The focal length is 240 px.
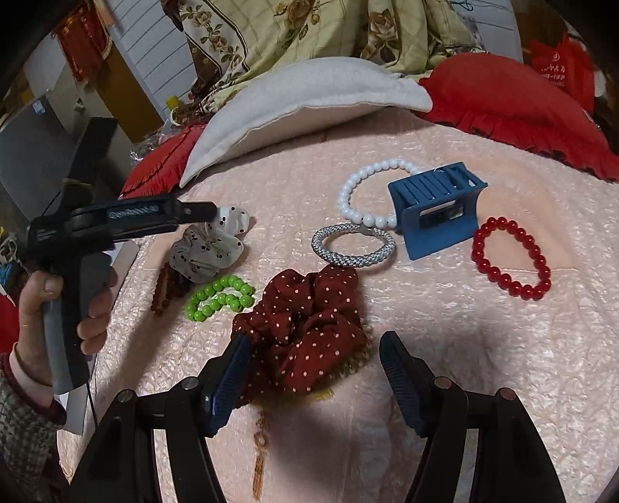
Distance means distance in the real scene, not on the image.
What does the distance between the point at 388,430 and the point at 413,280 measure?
0.303 feet

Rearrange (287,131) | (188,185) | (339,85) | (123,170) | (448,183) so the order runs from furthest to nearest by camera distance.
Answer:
(123,170) > (188,185) > (287,131) > (339,85) > (448,183)

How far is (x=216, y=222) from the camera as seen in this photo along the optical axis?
205 mm

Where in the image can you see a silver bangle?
(354, 246)

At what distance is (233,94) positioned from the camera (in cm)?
58.2

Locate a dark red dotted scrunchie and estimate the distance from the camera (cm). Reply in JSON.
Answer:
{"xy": [306, 329], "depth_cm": 11.6}

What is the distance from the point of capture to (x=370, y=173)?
0.220 meters

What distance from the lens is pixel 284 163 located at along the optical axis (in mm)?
296

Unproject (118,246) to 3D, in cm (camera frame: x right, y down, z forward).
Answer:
(-34.1, -5.0, 32.0)

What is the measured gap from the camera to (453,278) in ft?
0.441

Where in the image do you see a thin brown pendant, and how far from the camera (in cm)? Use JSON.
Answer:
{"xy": [261, 457], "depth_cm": 11.0}

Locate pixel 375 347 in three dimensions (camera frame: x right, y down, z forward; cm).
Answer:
(3.7, 4.2, 13.0)

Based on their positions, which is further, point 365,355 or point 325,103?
point 325,103

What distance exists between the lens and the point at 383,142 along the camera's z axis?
249 mm

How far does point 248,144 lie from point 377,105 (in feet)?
0.654

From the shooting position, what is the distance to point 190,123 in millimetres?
647

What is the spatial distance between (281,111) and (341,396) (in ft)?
1.042

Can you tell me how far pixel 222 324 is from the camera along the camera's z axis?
0.177 meters

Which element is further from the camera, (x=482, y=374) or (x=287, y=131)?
(x=287, y=131)

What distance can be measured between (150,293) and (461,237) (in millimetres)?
320
